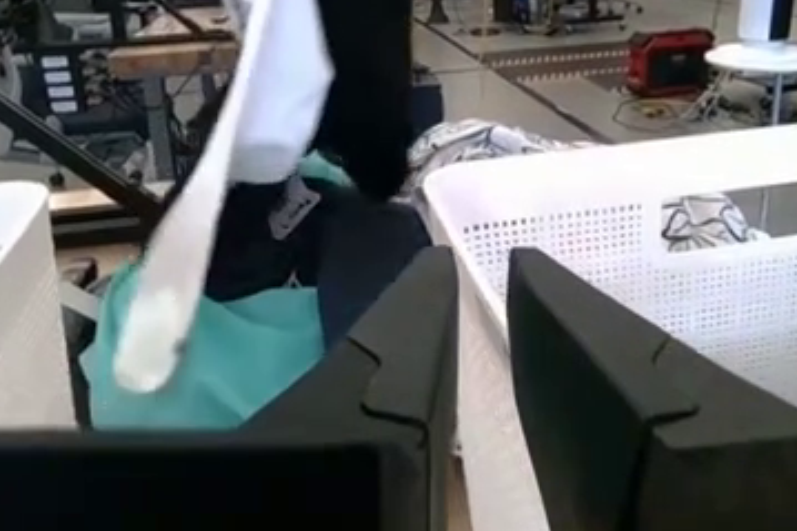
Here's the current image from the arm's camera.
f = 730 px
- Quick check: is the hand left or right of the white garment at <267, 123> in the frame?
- right
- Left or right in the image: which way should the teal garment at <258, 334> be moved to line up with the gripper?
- right
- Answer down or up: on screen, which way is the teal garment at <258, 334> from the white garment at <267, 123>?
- down
